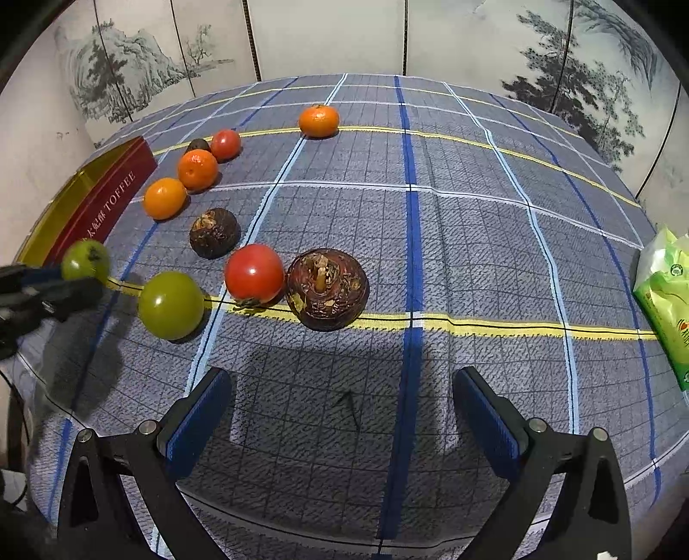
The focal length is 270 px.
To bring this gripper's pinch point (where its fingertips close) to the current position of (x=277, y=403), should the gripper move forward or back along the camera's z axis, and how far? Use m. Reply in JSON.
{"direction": "back", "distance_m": 0.019}

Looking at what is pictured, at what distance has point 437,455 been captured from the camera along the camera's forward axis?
93mm

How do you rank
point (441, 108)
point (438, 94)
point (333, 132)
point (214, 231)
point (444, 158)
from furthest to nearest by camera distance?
point (438, 94), point (441, 108), point (333, 132), point (444, 158), point (214, 231)

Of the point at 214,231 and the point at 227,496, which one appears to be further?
the point at 214,231

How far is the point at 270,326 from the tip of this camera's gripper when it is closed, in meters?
0.04

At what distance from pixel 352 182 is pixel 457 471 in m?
0.20

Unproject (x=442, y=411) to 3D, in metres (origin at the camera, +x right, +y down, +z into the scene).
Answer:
(0.045, 0.053, 0.103)

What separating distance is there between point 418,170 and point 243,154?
0.17m

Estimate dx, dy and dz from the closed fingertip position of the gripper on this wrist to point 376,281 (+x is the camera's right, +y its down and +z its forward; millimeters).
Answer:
(17, -42, 12)

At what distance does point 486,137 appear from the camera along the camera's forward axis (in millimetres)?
241

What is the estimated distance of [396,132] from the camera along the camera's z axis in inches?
9.36

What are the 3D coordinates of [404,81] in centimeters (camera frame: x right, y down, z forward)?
(11.9, -40.5, 37.9)

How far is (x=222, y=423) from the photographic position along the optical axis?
4.12 inches

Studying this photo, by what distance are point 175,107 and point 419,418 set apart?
78.2cm

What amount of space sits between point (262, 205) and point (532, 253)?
0.20m

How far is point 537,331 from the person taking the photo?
4.64 inches

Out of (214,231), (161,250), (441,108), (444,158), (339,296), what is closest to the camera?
(339,296)

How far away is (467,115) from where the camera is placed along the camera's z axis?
0.28 m

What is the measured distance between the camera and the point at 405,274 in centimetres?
14.2

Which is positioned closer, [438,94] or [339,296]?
[339,296]

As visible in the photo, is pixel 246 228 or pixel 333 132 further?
pixel 333 132

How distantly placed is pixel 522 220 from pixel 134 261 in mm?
306

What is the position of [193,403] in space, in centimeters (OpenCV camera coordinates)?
(-5.2, 3.9, 7.7)

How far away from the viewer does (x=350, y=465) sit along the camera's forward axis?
0.09 metres

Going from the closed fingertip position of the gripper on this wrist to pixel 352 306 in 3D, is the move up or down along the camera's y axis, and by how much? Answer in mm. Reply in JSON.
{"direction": "up", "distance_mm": 30}

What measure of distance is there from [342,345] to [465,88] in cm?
57.9

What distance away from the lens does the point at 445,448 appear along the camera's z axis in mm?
94
